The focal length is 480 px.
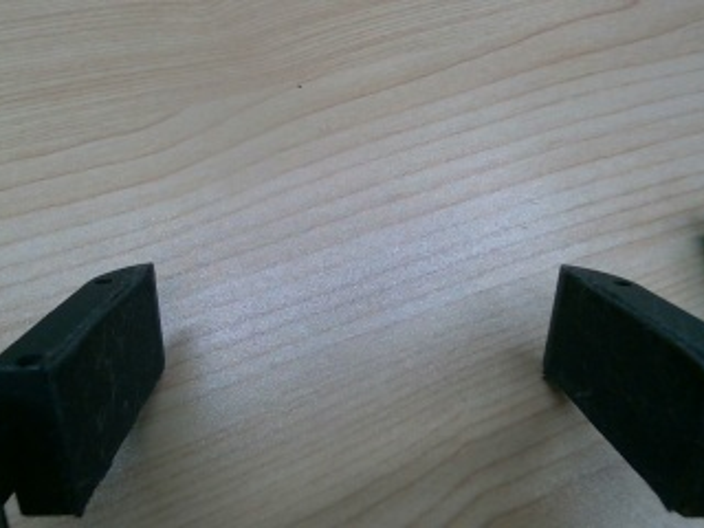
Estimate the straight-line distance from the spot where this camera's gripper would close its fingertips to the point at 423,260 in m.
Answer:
0.019

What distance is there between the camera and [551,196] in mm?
127

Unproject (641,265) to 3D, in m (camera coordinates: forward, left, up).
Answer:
(0.119, -0.068, 0.000)

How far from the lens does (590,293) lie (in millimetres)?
81

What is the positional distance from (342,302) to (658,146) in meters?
0.100

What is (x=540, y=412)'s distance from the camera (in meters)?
0.100

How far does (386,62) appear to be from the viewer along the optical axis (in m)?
0.147

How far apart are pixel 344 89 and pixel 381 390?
88mm

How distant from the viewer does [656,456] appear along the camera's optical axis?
68mm

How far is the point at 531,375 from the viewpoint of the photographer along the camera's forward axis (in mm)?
104

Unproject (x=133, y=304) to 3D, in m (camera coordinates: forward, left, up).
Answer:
(0.073, 0.035, -0.006)

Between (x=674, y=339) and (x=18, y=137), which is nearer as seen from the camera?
(x=674, y=339)

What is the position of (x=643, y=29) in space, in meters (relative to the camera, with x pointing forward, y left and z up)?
(0.163, -0.094, 0.076)

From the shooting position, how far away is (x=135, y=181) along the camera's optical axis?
119mm

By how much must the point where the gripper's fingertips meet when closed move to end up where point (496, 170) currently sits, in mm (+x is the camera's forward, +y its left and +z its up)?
(16, -39, 32)

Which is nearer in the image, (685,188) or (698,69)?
(685,188)

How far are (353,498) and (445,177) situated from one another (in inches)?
3.16

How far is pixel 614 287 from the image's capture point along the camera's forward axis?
0.081 m

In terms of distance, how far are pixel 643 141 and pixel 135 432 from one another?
148 millimetres

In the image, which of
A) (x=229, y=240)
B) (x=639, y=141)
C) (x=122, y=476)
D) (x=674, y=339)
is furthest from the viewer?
(x=639, y=141)

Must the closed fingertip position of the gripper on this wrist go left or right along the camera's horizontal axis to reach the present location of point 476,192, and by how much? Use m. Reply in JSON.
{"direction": "right", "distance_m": 0.032}

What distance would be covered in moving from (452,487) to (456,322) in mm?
34

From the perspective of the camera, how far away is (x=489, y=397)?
3.97 inches

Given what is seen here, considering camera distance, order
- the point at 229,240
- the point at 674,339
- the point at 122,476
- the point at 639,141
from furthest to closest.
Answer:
the point at 639,141 > the point at 229,240 > the point at 122,476 > the point at 674,339

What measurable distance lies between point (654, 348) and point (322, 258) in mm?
67

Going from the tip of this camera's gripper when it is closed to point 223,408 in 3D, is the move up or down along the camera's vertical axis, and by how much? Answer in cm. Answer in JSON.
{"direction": "down", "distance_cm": 2.2}
